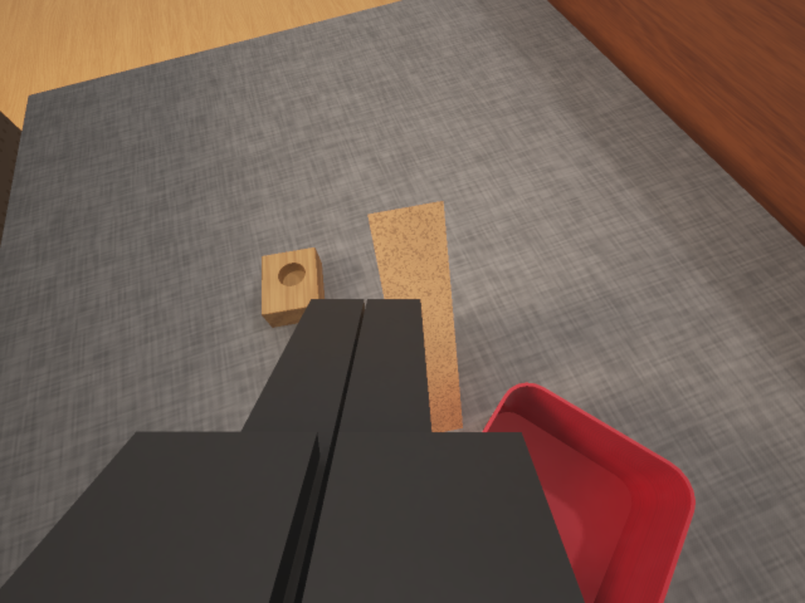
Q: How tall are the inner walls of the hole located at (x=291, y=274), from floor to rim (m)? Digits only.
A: 0.016
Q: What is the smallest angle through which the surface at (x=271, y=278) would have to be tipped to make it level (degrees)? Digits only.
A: 1
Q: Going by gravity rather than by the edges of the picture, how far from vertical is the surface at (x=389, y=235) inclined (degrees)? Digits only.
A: 29
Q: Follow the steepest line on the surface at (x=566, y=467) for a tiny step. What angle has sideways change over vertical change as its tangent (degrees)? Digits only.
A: 90
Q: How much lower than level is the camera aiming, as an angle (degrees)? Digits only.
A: 62
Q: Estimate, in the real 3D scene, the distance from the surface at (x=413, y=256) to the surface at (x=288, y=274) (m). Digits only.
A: 0.220
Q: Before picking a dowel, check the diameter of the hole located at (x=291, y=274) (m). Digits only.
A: 0.029
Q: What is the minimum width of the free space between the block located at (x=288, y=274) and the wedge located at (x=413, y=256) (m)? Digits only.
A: 0.076
